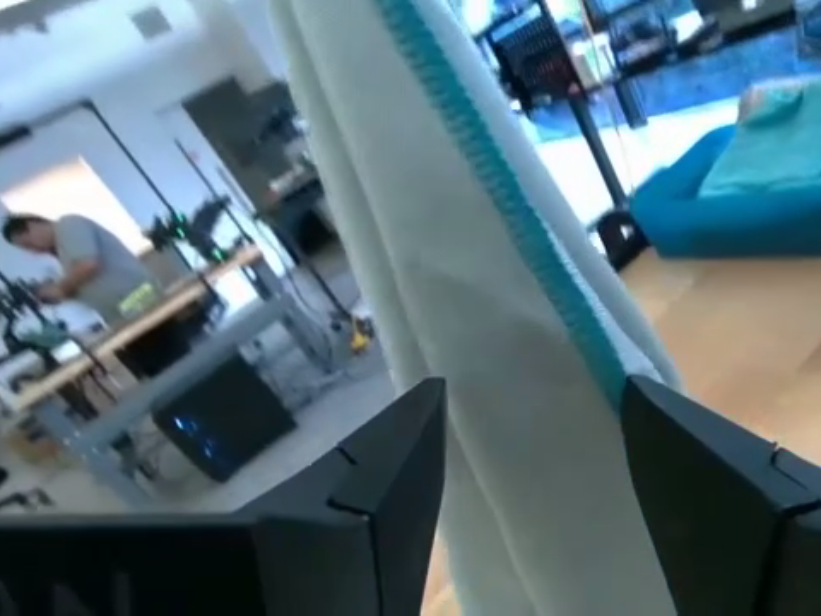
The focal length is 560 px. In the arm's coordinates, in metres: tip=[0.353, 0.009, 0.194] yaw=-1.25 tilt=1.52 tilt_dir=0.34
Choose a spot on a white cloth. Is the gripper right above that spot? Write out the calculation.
White cloth: at (525, 426)
Going straight down, the gripper lands at: (549, 447)
Error right in the image ≈ -0.002 m
Error up in the image ≈ 0.003 m
Image right, in the arm's axes = (cos(yaw), sin(yaw)) = (cos(-1.25), sin(-1.25)) = (0.315, -0.949)
Image up, in the arm's axes = (-sin(yaw), cos(yaw)) = (0.949, 0.315)
Move = error right × image right + error up × image up = -0.002 × (0.315, -0.949) + 0.003 × (0.949, 0.315) = (0.002, 0.003) m
New position = tip + move = (0.353, 0.009) + (0.002, 0.003) = (0.355, 0.012) m
Length of the move = √(0.002² + 0.003²) = 0.004 m
Lined up (within 0.02 m)? 0.004 < 0.02, so yes
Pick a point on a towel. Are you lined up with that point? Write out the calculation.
Towel: at (531, 462)
Going straight down, the gripper lands at: (549, 447)
Error right in the image ≈ -0.005 m
Error up in the image ≈ 0.001 m
Image right, in the arm's axes = (cos(yaw), sin(yaw)) = (cos(-1.25), sin(-1.25)) = (0.315, -0.949)
Image up, in the arm's axes = (-sin(yaw), cos(yaw)) = (0.949, 0.315)
Move = error right × image right + error up × image up = -0.005 × (0.315, -0.949) + 0.001 × (0.949, 0.315) = (-0.001, 0.005) m
New position = tip + move = (0.353, 0.009) + (-0.001, 0.005) = (0.352, 0.014) m
Length of the move = √((-0.001)² + 0.005²) = 0.005 m
Lined up (within 0.02 m)? 0.005 < 0.02, so yes
